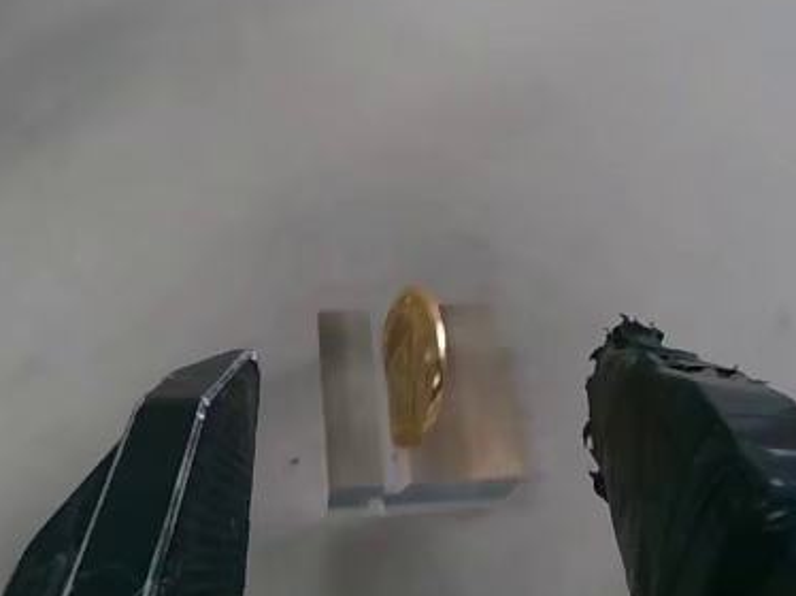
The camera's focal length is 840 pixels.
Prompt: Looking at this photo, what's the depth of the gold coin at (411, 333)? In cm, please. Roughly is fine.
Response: 12 cm

